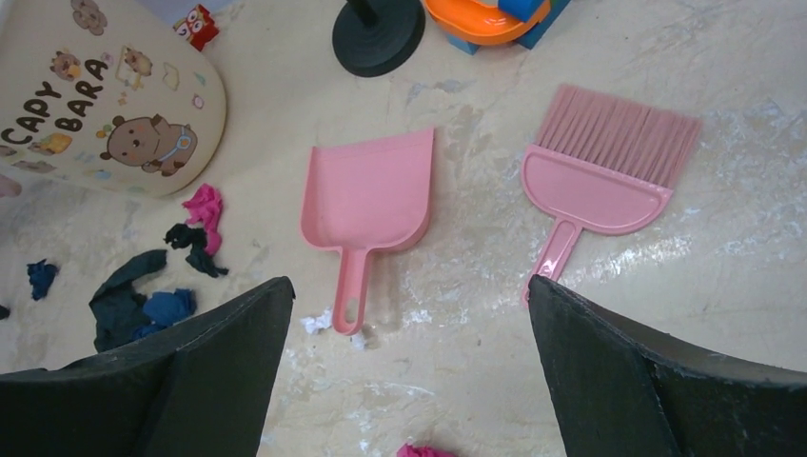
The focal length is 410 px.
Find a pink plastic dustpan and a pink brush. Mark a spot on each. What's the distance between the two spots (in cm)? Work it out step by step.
Pink plastic dustpan: at (365, 200), depth: about 42.6 cm
Pink brush: at (609, 152), depth: about 34.7 cm
Difference across the image: about 21.7 cm
Depth difference = 42.6 - 34.7 = 7.9 cm
Straight-line distance = sqrt(difference across the image^2 + depth difference^2) = sqrt(21.7^2 + 7.9^2) = 23.1 cm
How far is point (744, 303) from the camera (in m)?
0.295
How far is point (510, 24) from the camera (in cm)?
36.6
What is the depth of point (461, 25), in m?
0.383
